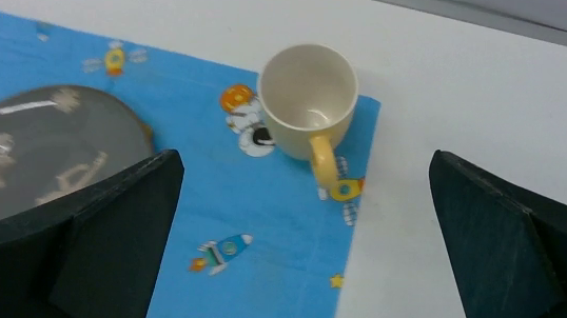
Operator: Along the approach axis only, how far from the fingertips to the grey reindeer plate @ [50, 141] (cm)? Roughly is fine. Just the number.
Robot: 15
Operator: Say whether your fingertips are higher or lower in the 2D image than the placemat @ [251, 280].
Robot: higher
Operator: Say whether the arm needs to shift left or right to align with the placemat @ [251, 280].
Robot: left
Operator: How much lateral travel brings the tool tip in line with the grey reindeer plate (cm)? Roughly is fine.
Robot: left 25
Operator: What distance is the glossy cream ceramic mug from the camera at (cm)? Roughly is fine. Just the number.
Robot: 36
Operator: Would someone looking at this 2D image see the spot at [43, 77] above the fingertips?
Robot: yes
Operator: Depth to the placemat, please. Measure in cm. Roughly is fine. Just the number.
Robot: 35
